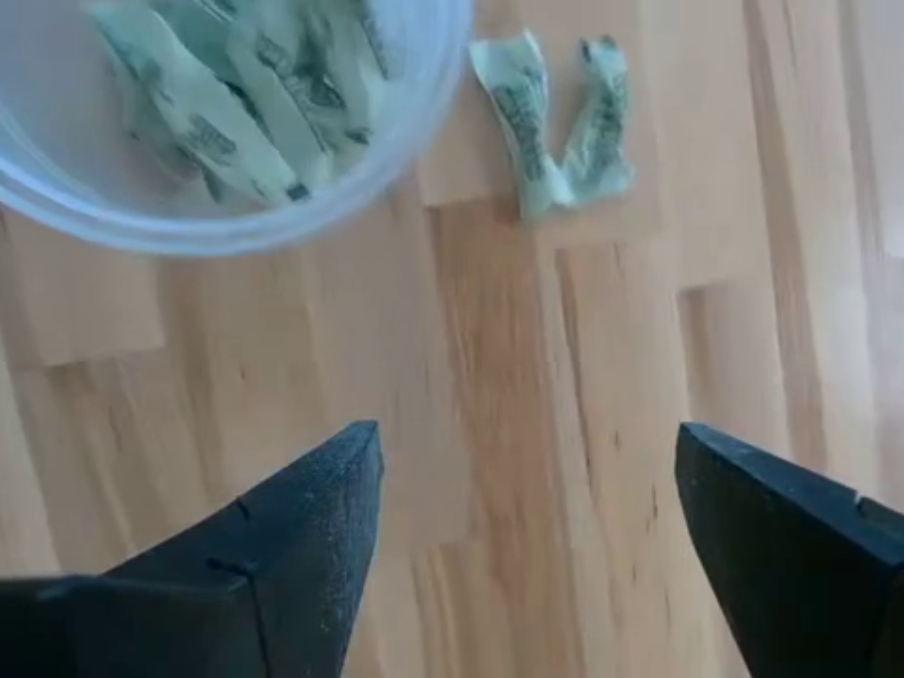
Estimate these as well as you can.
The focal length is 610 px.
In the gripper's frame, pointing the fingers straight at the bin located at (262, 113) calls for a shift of 70 mm left and 56 mm up.
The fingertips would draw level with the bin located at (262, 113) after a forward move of 80 mm.
